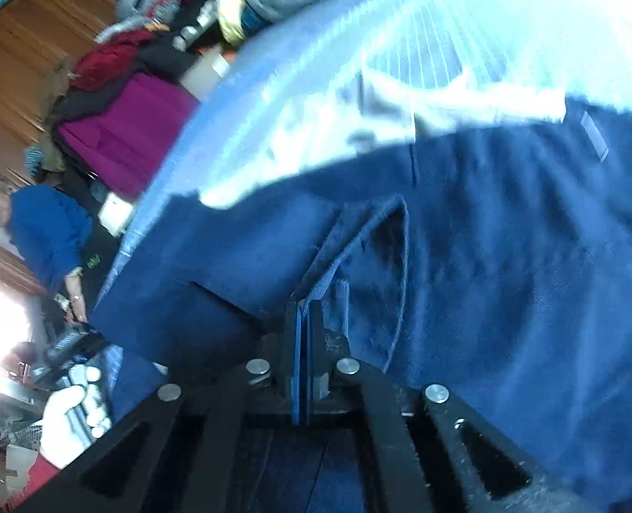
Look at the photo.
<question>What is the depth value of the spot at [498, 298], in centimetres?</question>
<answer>Approx. 10.7 cm.</answer>
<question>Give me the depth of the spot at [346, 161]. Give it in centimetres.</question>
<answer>Approx. 19.4 cm.</answer>
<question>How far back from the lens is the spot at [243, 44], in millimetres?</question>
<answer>Approx. 960 mm.</answer>
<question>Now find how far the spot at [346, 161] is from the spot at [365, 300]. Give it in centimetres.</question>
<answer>Approx. 10.5 cm.</answer>
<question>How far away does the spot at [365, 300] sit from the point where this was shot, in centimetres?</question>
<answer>Approx. 14.0 cm.</answer>
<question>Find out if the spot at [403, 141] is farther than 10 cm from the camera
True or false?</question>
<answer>True.</answer>
